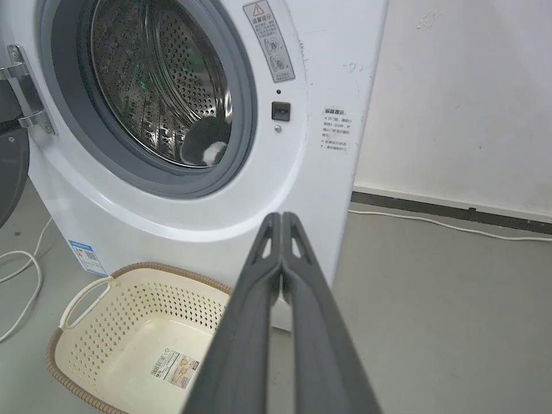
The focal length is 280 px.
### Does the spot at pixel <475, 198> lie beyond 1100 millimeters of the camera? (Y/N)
N

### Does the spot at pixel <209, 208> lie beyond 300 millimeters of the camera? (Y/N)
Y

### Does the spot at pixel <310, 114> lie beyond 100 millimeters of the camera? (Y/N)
Y

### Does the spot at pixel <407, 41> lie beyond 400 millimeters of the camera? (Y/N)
Y

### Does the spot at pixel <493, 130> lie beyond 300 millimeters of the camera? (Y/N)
Y

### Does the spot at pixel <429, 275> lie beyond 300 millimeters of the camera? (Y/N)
Y

